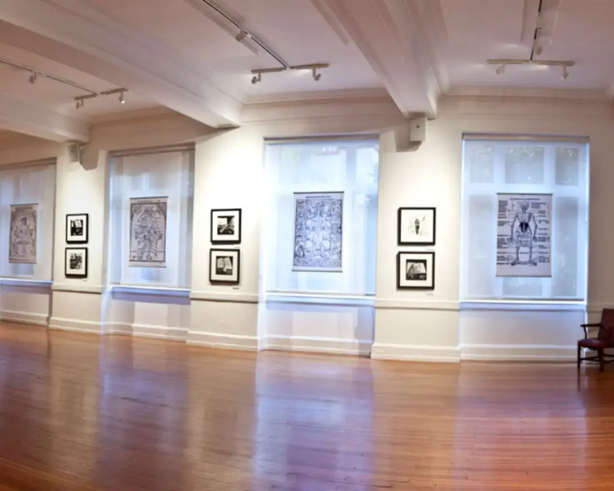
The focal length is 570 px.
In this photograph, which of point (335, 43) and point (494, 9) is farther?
point (335, 43)

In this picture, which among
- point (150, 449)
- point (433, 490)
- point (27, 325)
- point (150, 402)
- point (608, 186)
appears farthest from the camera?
point (27, 325)

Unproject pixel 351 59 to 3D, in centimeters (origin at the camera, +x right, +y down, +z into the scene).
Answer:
(65, -269, 830)

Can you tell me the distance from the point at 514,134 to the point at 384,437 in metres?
6.31

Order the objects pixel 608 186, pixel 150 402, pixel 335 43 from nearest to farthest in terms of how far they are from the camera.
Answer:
pixel 150 402, pixel 335 43, pixel 608 186

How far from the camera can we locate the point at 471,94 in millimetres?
9438

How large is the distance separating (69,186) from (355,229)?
6546 mm

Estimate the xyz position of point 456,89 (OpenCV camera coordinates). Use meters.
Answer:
(2.45, -2.56, 9.39)

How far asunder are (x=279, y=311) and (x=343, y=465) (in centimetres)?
618

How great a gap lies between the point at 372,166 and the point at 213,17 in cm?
415

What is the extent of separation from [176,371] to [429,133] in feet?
18.0

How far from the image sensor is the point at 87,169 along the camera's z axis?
12.2 metres

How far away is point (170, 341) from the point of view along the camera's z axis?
11156mm

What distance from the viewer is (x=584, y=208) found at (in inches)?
379

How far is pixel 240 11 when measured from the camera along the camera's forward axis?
688 centimetres

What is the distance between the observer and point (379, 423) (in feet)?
18.6

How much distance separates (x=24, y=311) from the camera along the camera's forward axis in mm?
13672

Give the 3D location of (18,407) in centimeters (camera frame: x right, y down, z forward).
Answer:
(-302, 170, 599)

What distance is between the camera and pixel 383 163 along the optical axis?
9.66 metres

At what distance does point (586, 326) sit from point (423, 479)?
6.01 m

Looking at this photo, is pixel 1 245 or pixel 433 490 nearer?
pixel 433 490

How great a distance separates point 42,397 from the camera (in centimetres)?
644

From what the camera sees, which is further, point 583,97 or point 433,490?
point 583,97
